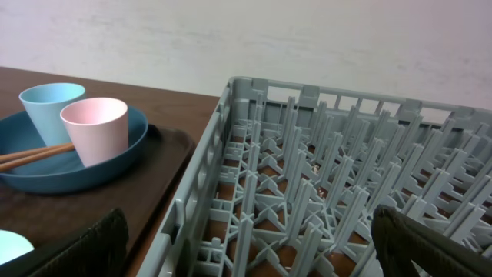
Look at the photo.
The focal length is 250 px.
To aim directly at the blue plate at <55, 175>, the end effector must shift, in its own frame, down.
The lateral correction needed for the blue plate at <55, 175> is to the left.
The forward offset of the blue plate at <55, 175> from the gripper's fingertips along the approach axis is 153mm.
